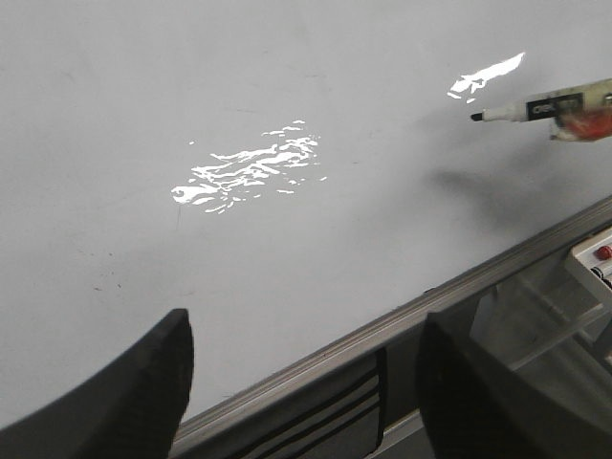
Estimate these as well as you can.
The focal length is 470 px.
[request] How far forward of the tool tip is the marker at (589,96), along the tool axis? Answer in millimetres.
[reply] Roughly 163 millimeters ahead of the tips.
[request] teleop check: sideways distance from claw to the marker at (589,96)? Answer in millimetres.
[reply] Roughly 155 millimeters to the right.
[request] Give the up/down error between the gripper's forward axis and the marker at (589,96), measured in the wrist camera view. Answer in millimetres.
[reply] Approximately 39 millimeters up.
